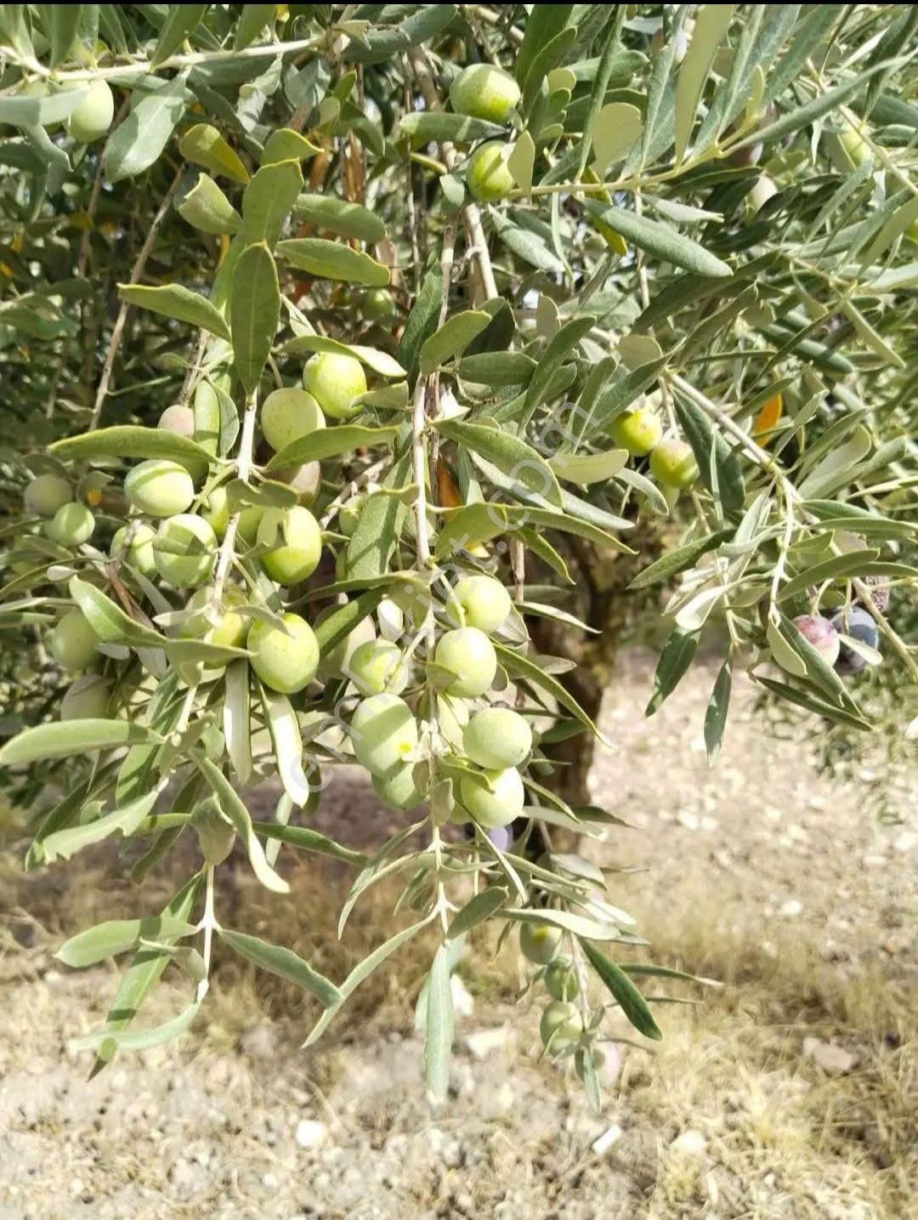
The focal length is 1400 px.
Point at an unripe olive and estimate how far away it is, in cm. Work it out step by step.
Location: (284, 654)
Edges: (269, 622), (300, 689)
Size in pixels = √((300 − 269)² + (689 − 622)²) = 74 px
Real size ≈ 2.1 cm
Distance = focal length × real size / size in pixels = 1400 × 2.1 / 74 = 39.7 cm
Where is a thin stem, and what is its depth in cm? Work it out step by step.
Location: (125, 304)
Edges: (90, 431), (183, 162)
Size in pixels = √((183 − 90)² + (431 − 162)²) = 285 px
Real size ≈ 11.0 cm
Distance = focal length × real size / size in pixels = 1400 × 11.0 / 285 = 54.0 cm
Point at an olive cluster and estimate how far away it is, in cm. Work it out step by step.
Location: (199, 536)
Edges: (64, 715), (359, 364)
Size in pixels = √((359 − 64)² + (715 − 364)²) = 459 px
Real size ≈ 13.6 cm
Distance = focal length × real size / size in pixels = 1400 × 13.6 / 459 = 41.5 cm
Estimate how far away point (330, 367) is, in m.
0.436
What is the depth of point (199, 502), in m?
0.420
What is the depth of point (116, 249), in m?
0.711
